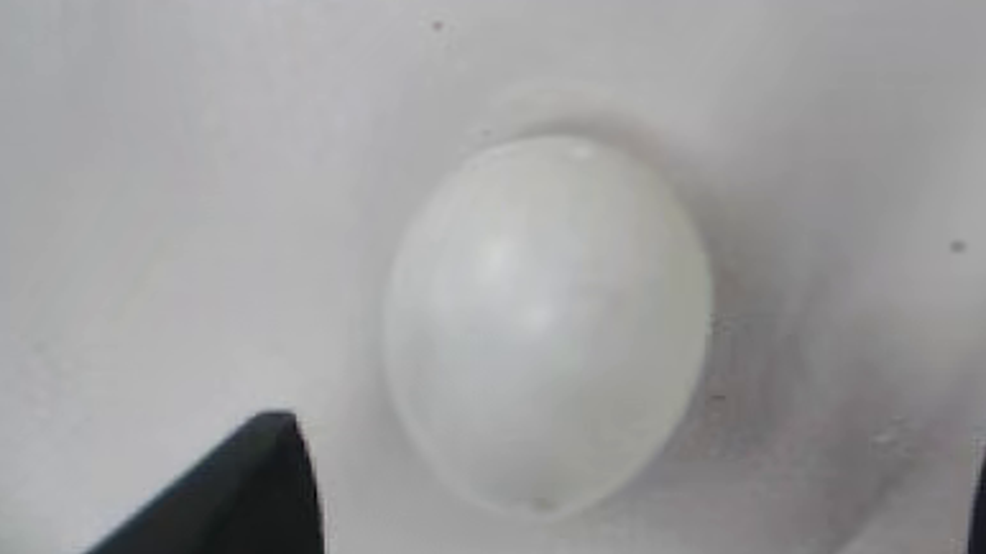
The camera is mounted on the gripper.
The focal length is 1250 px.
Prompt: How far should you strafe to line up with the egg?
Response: 1.7 cm to the left

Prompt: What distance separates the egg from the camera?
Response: 22.3 cm

